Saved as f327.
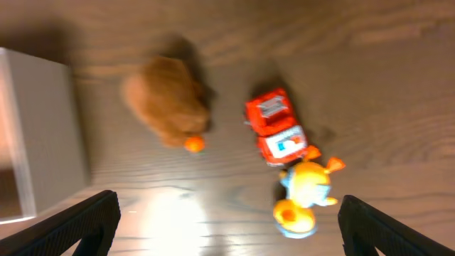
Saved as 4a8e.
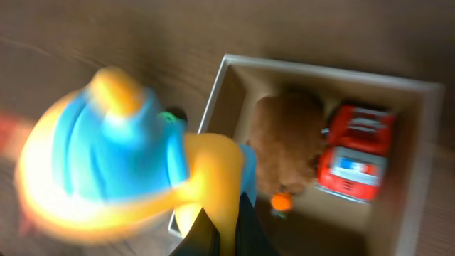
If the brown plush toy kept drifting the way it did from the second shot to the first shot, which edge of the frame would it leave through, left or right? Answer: Left
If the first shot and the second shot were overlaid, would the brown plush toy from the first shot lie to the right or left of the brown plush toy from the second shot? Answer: Left
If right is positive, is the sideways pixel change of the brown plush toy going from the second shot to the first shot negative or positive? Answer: Negative
